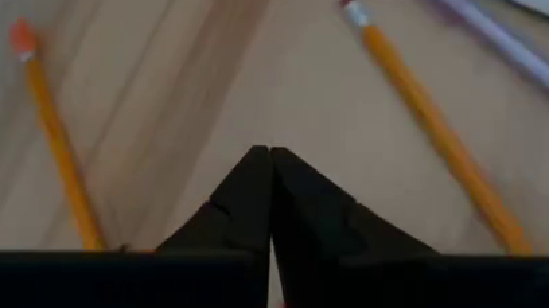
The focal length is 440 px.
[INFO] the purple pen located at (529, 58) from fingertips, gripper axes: 11.4 centimeters right / 0.8 centimeters up / 8.2 centimeters forward
